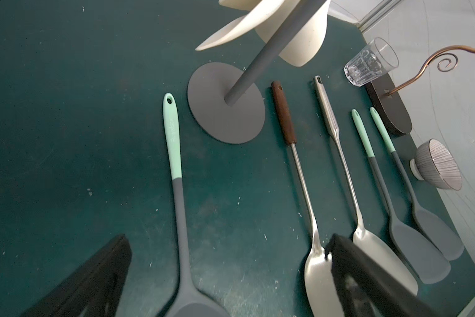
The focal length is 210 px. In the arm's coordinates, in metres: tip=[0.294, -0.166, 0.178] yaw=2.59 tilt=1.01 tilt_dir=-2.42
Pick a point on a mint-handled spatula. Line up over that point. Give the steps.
Mint-handled spatula: pixel (192, 307)
Going straight down, the gripper lands at: (165, 245)
Gap right in the image ≈ 0.035 m
Gap up in the image ≈ -0.053 m
Image right, in the arm's axes = (cos(yaw), sin(yaw)) = (cos(2.59), sin(2.59)) = (-0.852, 0.524)
Image up, in the arm's axes = (-sin(yaw), cos(yaw)) = (-0.524, -0.852)
Move = gap right × image right + gap up × image up = 0.035 × (-0.852, 0.524) + (-0.053) × (-0.524, -0.852) = (-0.002, 0.063) m
Target = tip + move = (0.294, -0.166) + (-0.002, 0.063) = (0.292, -0.103) m
Length of the move = √((-0.002)² + 0.063²) = 0.063 m
Lined up already (within 0.02 m)? 0.063 ≥ 0.02, so no
